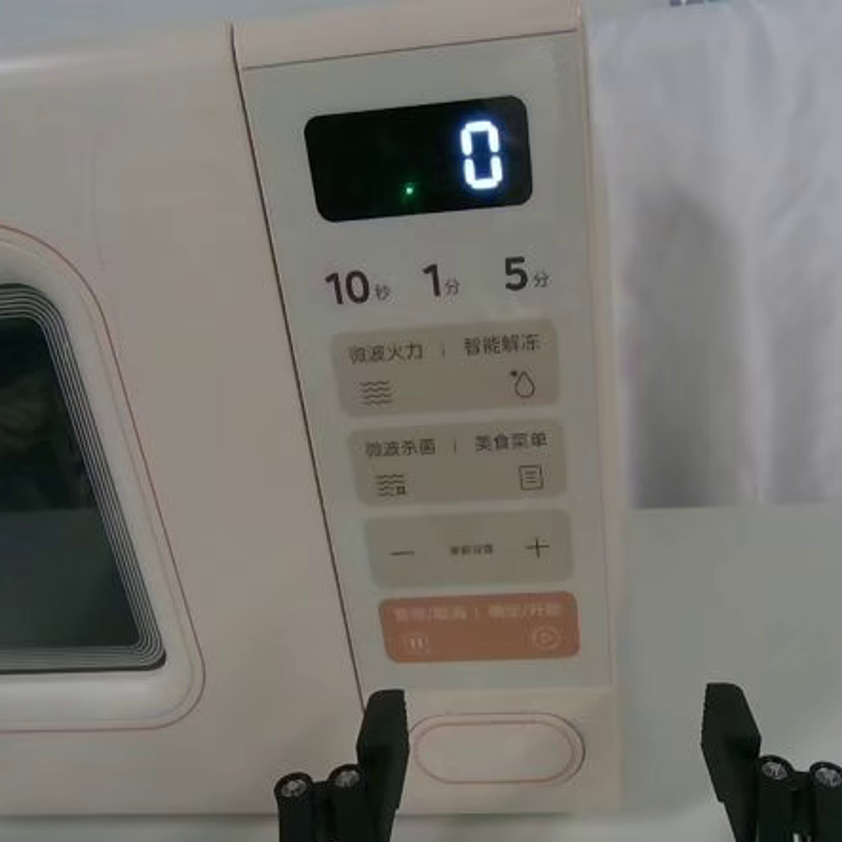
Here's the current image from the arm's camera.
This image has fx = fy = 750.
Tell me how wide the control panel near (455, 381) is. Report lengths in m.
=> 0.080
